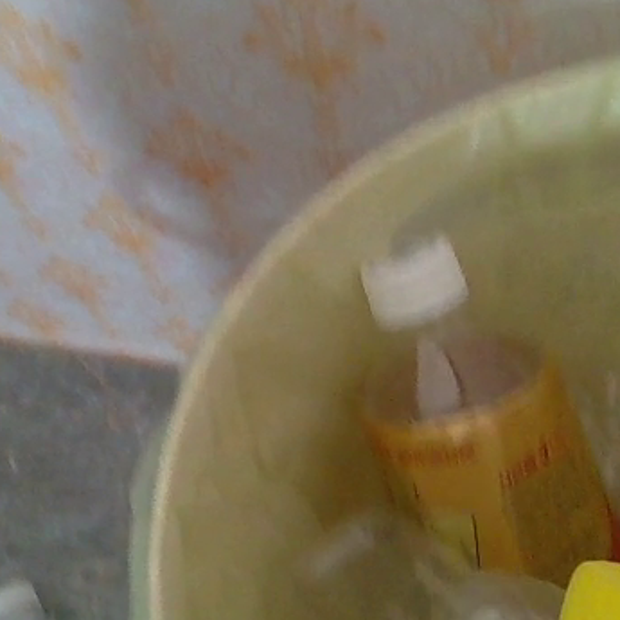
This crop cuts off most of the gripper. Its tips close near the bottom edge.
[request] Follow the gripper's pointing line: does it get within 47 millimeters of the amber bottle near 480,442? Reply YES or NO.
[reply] NO
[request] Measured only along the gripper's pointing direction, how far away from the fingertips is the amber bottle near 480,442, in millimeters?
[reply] 103 millimeters
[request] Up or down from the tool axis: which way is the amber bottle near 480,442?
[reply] down
